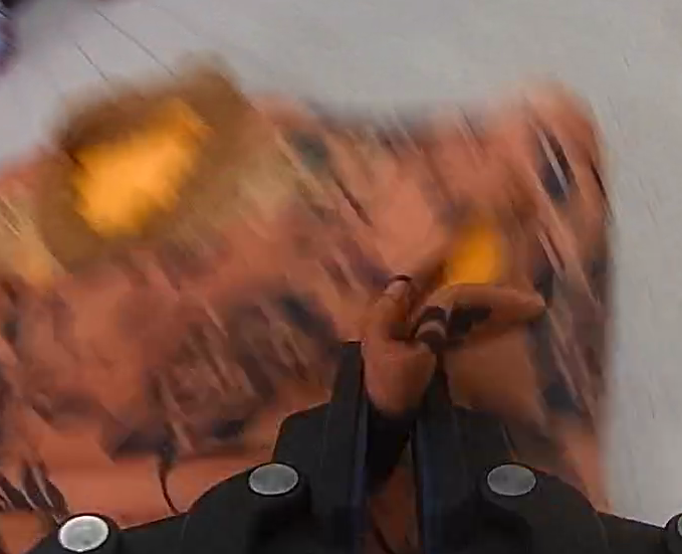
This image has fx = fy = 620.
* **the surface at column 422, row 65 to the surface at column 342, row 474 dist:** 23.0 centimetres
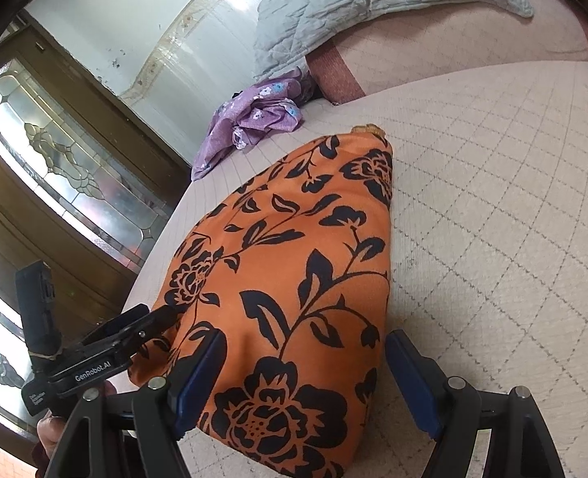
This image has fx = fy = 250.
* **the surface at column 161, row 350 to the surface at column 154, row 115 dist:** 122.2 centimetres
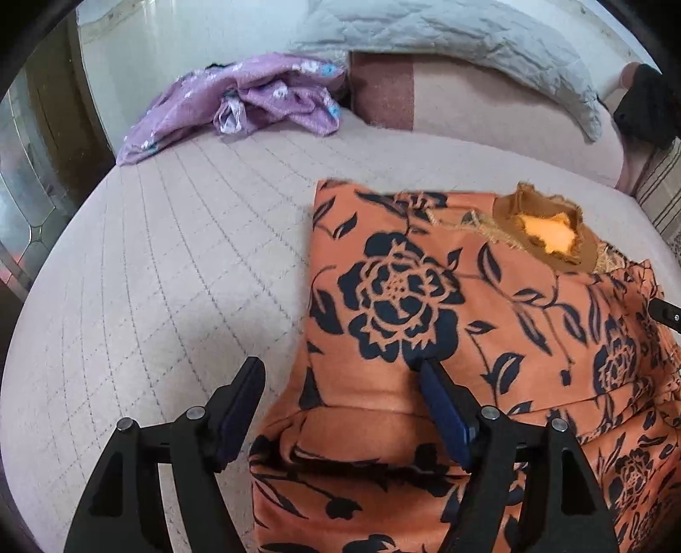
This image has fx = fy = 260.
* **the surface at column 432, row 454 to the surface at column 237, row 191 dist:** 27.1 centimetres
